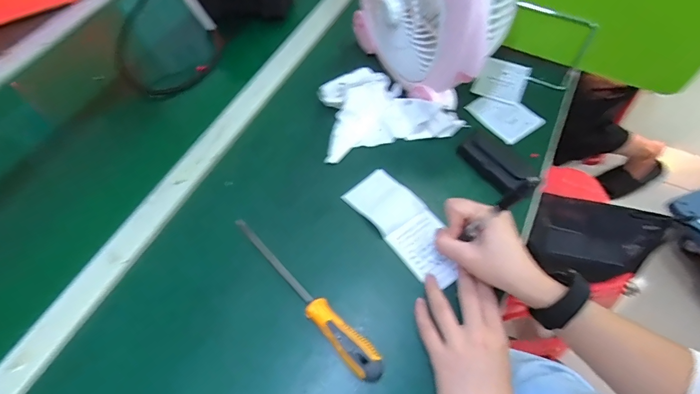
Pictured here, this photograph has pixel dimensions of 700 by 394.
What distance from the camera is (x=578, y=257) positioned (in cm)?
64.6

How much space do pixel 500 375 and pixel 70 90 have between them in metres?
1.01

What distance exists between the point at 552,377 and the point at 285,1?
715 mm

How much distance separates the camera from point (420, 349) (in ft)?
1.25

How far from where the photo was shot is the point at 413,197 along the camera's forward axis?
18.44 inches

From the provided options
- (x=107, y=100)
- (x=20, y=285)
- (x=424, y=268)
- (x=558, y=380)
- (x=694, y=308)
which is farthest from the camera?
(x=694, y=308)

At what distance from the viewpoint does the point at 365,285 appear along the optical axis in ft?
1.39

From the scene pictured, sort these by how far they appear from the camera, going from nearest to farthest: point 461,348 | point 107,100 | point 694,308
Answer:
1. point 461,348
2. point 107,100
3. point 694,308

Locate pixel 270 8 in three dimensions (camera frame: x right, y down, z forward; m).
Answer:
(-0.134, -0.316, 0.635)

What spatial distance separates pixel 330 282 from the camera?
430mm

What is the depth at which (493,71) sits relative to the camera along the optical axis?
1.833 ft

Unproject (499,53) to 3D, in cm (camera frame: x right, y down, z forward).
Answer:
(22.8, -21.8, 57.7)

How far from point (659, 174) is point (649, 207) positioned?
0.337 feet

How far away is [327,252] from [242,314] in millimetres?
114

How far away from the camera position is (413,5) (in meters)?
0.45

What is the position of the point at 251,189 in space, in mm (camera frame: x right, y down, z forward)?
(-126, -9, 483)

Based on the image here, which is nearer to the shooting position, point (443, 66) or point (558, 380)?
point (443, 66)

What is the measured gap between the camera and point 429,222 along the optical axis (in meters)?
0.45

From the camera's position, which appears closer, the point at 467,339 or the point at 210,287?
the point at 467,339

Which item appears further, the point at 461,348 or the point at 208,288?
the point at 208,288

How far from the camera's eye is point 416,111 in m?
0.51

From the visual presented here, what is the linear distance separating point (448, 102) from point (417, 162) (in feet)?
0.28

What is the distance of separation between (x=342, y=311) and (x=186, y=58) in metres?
0.57
